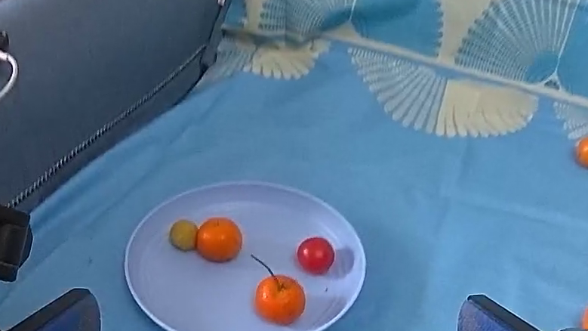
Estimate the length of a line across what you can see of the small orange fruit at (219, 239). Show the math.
Real span ≈ 3.9 cm
Edge pixels: (195, 239), (241, 239)
Apparent span = 241 − 195 = 46 px
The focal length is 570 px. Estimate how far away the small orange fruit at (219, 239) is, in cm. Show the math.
Depth = focal length × real span / apparent span = 570 × 3.9 / 46 = 48.3 cm
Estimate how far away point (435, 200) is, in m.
0.56
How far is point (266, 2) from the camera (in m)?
0.79
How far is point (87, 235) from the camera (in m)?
0.50
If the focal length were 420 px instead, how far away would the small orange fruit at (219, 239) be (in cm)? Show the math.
Depth = focal length × real span / apparent span = 420 × 3.9 / 46 = 35.6 cm
